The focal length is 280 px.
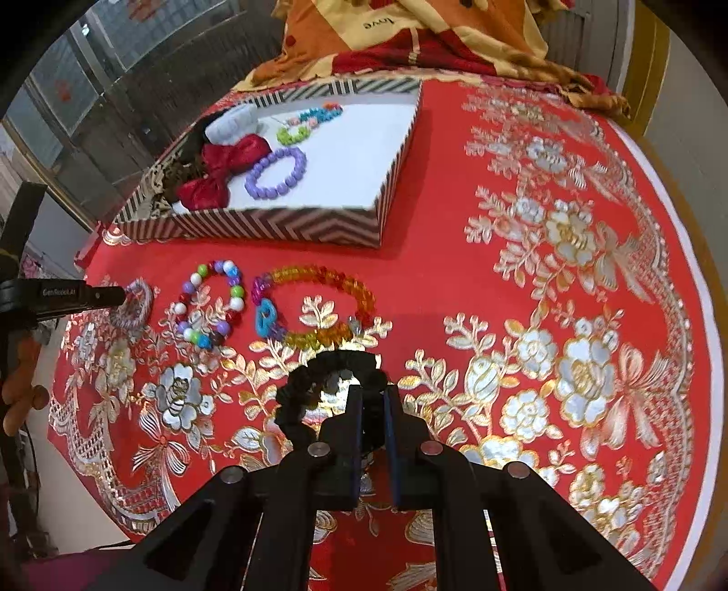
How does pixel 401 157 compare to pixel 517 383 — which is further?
pixel 401 157

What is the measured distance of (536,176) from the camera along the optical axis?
189 mm

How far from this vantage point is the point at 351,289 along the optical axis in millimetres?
166

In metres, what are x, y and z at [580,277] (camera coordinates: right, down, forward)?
(0.146, -0.031, 0.149)

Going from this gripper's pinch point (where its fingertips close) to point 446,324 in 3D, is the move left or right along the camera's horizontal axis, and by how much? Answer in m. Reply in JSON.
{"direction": "right", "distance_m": 0.044}

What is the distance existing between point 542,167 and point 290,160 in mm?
240

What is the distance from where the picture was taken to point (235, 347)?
6.63 inches

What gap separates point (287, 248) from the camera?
0.191 m

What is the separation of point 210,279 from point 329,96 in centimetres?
26.3

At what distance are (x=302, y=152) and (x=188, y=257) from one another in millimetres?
143

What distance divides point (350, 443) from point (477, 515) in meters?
0.045

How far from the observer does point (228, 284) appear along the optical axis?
18.8cm

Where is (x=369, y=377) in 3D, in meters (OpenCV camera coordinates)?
(0.001, 0.025, 0.127)

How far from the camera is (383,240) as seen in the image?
182mm

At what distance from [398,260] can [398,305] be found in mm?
32

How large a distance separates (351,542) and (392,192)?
0.215 m

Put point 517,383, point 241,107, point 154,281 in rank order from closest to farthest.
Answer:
1. point 517,383
2. point 154,281
3. point 241,107

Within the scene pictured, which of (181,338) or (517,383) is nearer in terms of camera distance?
(517,383)

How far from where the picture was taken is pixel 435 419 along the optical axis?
0.135 metres

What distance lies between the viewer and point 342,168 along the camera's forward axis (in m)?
0.214

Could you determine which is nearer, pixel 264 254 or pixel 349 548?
pixel 349 548

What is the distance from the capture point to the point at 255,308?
0.176m

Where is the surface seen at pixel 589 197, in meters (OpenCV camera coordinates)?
(0.201, -0.113, 0.174)

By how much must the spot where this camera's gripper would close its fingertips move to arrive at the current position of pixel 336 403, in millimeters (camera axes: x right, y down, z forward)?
(-17, 7, 16)

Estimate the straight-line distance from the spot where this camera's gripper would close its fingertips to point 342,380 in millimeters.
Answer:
25

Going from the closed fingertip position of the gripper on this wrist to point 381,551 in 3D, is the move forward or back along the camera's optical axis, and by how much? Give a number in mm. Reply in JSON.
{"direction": "back", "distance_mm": 19}

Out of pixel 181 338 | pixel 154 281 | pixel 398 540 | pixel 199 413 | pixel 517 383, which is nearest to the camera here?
pixel 398 540
